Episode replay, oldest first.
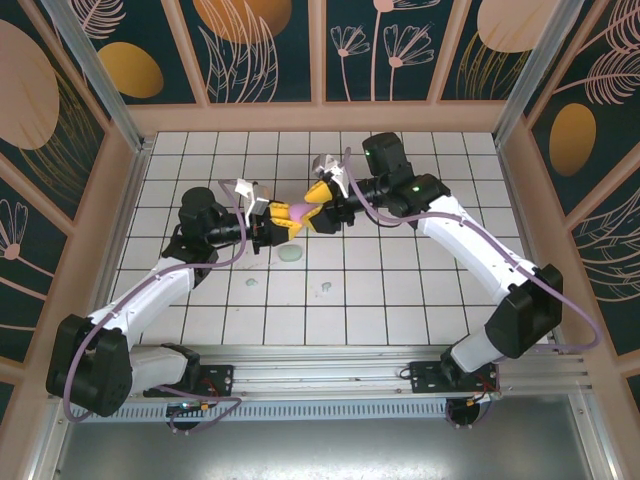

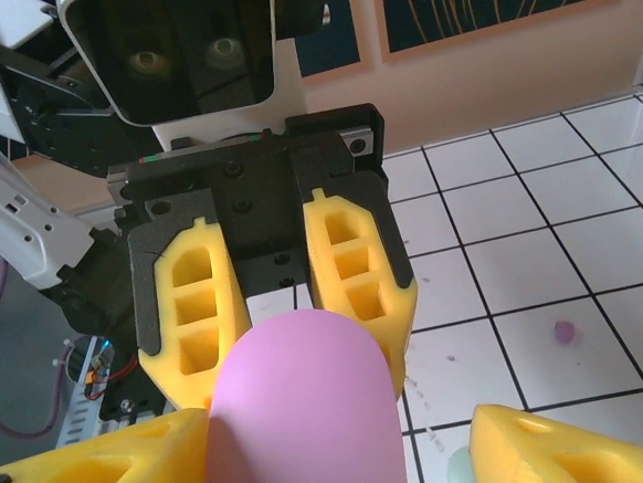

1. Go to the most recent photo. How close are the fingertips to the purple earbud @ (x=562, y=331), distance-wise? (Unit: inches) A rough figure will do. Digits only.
15
